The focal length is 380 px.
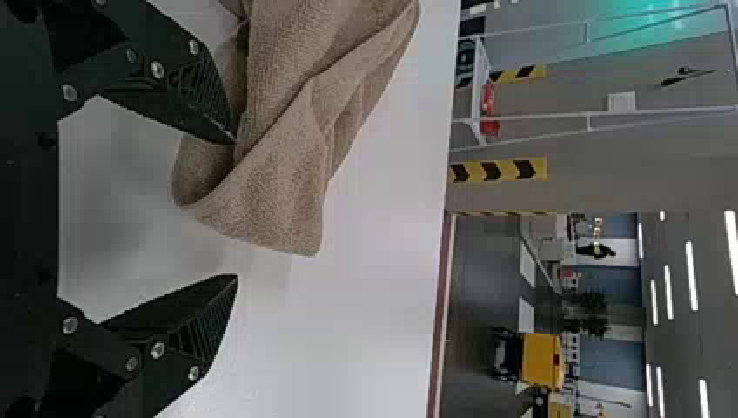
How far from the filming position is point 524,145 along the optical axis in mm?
2127

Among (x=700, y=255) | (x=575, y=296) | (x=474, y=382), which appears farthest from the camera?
(x=575, y=296)

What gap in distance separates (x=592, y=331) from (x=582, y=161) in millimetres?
13209

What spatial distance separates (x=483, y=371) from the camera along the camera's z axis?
4.008 m

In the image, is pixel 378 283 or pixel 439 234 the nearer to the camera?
pixel 378 283

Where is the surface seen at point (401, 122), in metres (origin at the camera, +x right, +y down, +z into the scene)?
(0.033, -0.106, 0.472)

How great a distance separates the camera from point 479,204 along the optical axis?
272.0cm

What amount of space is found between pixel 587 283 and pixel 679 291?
556.6cm

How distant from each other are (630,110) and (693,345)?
7360mm

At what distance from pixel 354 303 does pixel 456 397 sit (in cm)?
334.2

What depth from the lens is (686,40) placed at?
1.917 metres

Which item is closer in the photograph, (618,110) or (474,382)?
(618,110)

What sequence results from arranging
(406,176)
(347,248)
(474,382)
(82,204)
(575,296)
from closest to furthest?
(82,204), (347,248), (406,176), (474,382), (575,296)

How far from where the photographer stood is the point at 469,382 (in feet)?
11.699

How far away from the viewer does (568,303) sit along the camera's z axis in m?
13.269

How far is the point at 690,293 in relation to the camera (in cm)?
686.6

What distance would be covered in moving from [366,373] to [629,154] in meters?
2.003

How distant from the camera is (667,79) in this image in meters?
1.865

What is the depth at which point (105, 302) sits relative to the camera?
0.187 meters

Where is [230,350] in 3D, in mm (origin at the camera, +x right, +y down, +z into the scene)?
(-93, 93, 244)

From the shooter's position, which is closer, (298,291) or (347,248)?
(298,291)

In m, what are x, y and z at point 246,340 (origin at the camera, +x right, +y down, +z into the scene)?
(-0.087, 0.090, 0.255)

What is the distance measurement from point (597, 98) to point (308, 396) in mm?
2254
